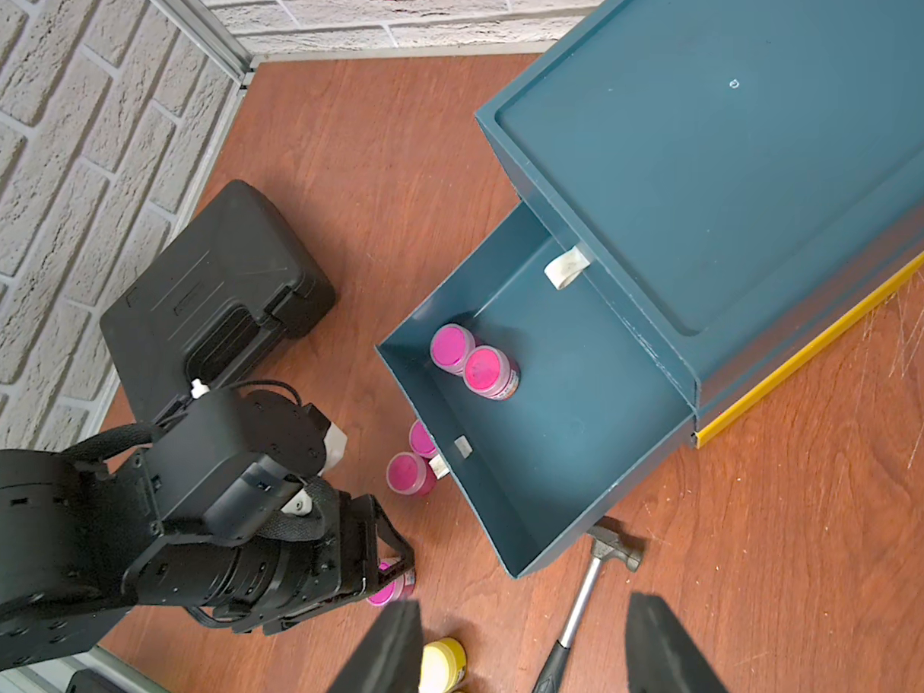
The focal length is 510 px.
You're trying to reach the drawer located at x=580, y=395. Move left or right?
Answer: Right
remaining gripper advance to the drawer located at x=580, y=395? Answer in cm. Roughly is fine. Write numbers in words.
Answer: Twenty-seven centimetres
